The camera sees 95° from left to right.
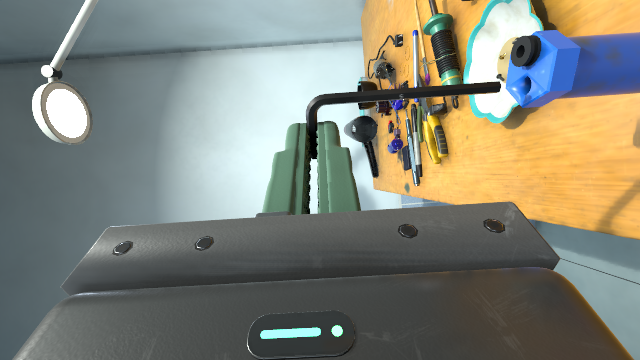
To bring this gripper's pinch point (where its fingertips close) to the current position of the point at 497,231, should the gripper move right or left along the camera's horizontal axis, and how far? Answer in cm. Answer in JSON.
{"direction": "right", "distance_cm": 4.5}

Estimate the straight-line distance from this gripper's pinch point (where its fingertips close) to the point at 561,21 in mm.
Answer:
238

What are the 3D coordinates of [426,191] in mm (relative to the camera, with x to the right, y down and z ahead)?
(200, 22, 549)

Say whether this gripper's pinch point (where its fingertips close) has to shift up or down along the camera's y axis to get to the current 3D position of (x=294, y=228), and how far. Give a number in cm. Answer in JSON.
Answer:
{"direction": "down", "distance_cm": 3.5}

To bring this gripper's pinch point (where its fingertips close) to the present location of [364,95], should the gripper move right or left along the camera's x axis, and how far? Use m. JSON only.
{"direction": "right", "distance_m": 0.025}

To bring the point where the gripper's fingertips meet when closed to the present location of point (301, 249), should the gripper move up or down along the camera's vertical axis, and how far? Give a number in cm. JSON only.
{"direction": "down", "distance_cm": 3.9}

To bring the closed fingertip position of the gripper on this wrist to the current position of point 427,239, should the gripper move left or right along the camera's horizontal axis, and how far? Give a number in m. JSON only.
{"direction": "right", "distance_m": 0.029}

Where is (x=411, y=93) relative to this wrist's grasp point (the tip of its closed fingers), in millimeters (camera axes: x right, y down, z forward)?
(48, -19, -20)

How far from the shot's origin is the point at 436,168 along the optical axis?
497 millimetres

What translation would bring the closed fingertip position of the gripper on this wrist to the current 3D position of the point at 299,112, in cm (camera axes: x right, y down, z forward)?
(-8.5, -26.7, 109.7)

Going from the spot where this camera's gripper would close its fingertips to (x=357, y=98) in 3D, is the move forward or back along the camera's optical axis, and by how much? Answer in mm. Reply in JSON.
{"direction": "back", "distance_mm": 18}

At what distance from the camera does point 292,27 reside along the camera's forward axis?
112.1cm

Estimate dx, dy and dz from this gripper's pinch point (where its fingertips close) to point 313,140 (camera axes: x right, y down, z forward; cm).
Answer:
(0.0, 0.2, -0.5)

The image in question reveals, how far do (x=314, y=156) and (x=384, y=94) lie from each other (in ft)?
0.162

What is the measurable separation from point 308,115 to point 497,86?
0.092 meters

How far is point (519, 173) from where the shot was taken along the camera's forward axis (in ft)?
0.983

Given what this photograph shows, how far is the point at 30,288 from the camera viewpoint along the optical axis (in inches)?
48.64

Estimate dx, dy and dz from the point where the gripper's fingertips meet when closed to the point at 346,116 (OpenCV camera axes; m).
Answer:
(0.118, -0.251, 1.103)

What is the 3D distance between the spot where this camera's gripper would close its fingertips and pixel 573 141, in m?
0.220
